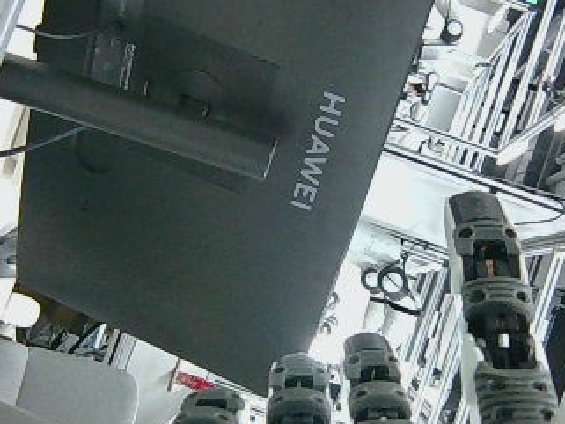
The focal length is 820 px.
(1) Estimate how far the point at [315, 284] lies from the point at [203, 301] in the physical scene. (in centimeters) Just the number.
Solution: 11
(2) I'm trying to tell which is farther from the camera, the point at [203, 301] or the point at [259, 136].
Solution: point at [203, 301]
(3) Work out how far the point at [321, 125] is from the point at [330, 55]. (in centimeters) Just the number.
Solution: 6
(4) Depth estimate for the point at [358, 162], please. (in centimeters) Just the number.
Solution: 67
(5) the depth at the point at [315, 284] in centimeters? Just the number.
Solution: 72
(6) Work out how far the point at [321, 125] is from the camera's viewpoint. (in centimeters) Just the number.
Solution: 67
